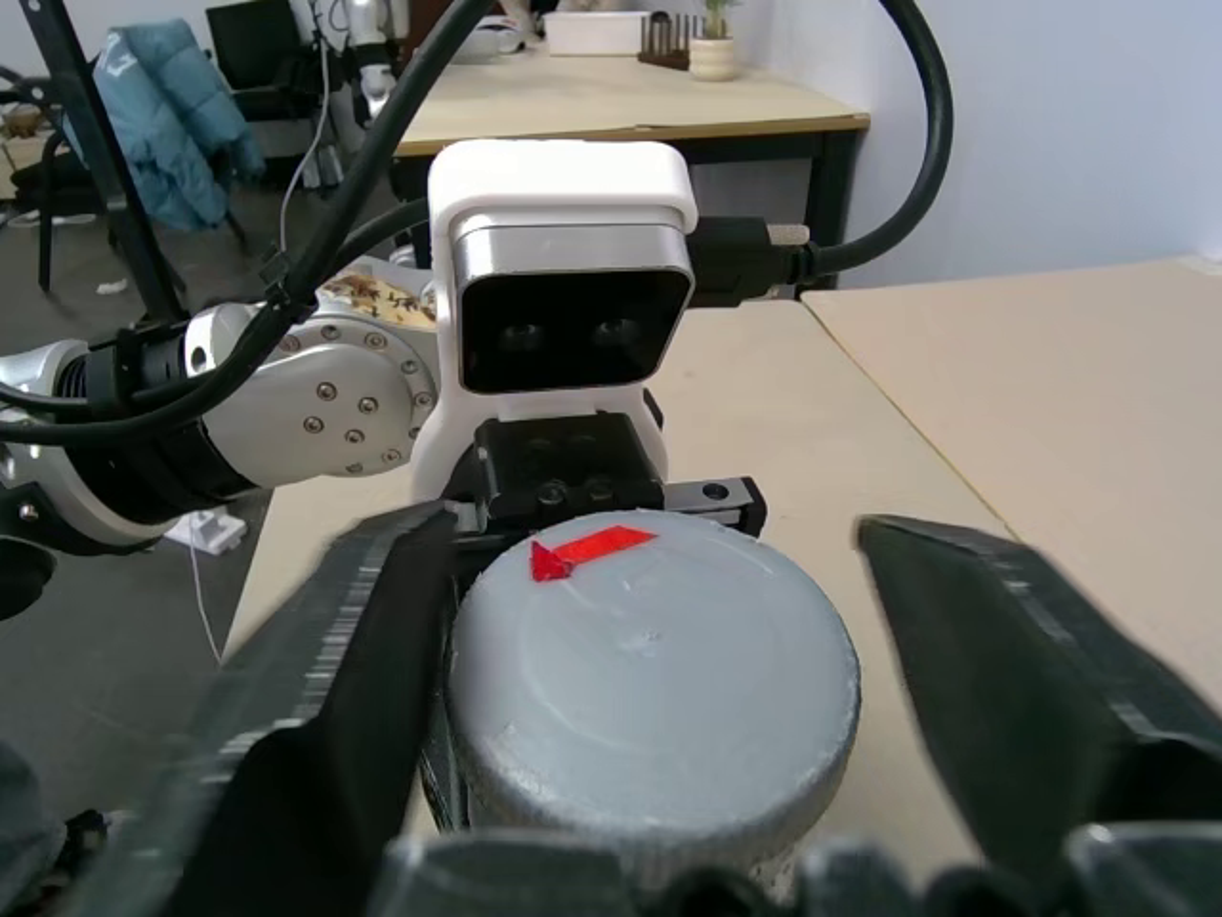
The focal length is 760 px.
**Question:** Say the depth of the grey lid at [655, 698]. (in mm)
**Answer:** Close to 82 mm.

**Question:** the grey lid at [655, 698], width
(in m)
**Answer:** I'd estimate 0.047 m.

